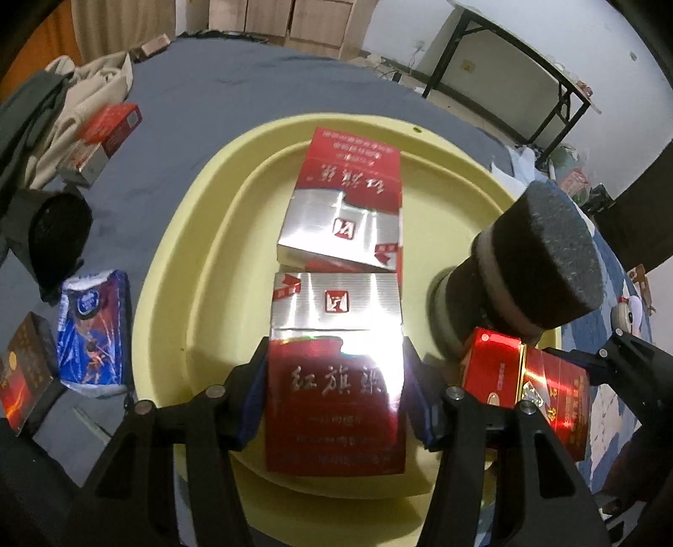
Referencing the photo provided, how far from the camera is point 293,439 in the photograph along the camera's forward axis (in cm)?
8.4

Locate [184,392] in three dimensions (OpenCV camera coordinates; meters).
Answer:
(-0.065, 0.050, 0.091)

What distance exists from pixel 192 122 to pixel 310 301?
0.621 feet

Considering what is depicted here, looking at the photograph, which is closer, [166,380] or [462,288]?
[166,380]

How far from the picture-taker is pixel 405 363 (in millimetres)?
95

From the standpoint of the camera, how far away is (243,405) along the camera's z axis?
0.071 meters

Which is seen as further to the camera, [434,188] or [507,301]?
[434,188]

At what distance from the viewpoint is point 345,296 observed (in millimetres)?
103

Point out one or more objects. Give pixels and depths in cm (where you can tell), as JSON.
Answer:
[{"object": "black foam cylinder", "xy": [534, 261], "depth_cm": 7.9}, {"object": "black pouch", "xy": [59, 232]}, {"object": "red-and-silver cigarette pack", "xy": [337, 337], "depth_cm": 9.8}, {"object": "blue pack", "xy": [95, 333]}, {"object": "dark red box", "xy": [25, 375]}, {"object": "yellow basin", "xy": [198, 202], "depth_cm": 10.8}]

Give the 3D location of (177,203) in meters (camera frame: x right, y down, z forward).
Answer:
(-0.102, -0.048, 0.140)

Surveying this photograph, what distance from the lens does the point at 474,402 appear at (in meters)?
0.067

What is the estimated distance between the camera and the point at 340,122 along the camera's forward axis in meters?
0.155

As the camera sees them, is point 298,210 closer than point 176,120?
Yes

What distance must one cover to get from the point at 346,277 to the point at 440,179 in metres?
0.126

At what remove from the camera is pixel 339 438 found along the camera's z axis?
0.278 ft

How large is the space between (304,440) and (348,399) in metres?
0.024

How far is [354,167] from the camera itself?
0.398 ft

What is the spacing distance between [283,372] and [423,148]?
17.2cm
